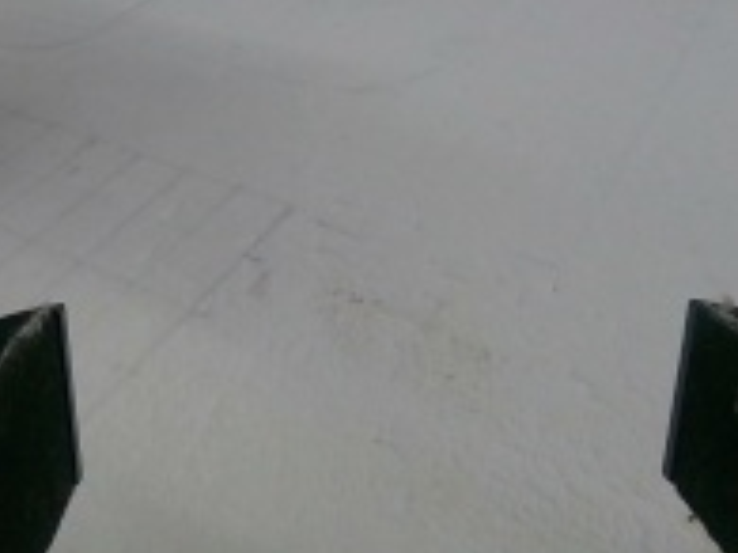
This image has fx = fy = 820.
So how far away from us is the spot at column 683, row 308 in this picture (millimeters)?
207 mm or so.

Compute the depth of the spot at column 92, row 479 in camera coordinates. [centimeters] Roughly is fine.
17 cm from the camera.

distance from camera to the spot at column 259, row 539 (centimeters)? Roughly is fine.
It's roughly 16 cm from the lens.

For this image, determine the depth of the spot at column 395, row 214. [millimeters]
I'd say 235 mm.

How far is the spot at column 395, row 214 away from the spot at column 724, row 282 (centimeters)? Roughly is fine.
That's roughly 9 cm.

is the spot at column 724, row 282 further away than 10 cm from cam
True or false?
true

